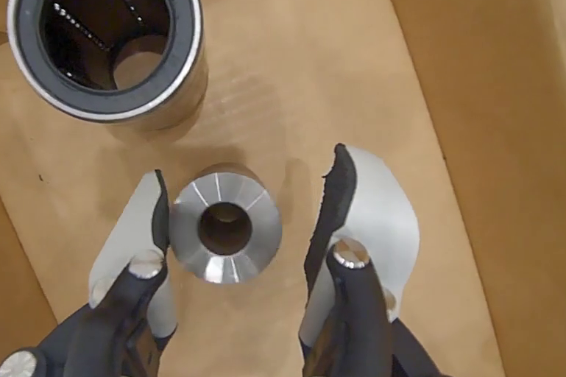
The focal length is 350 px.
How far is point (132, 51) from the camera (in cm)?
15.4
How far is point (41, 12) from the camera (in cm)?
8.9
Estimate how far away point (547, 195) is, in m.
0.107
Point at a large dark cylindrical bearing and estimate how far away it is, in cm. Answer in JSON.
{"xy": [104, 6], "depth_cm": 11.3}
